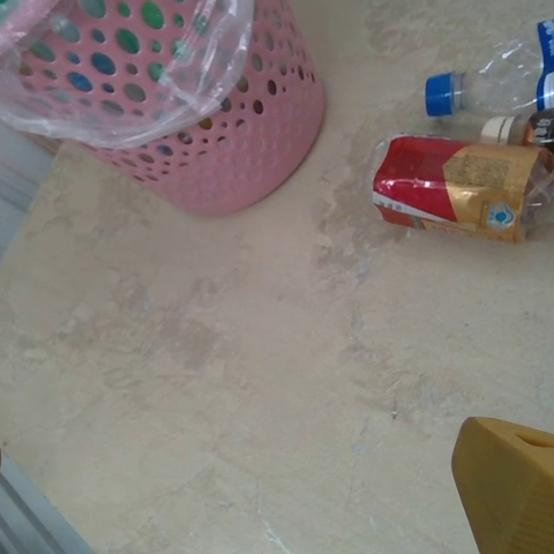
Would moving the gripper right in the camera's view bring it closer to the blue-capped bottle located at (537, 69)?
Yes
Suppose a camera move to centre the red-labelled bottle located at (456, 185) is too small. Which side of centre will the red-labelled bottle located at (456, 185) still be on, left or right?
Right
If a hook dragged the blue-capped bottle located at (537, 69) horizontally until it lined up with the picture's centre, would it move right or left?
Left
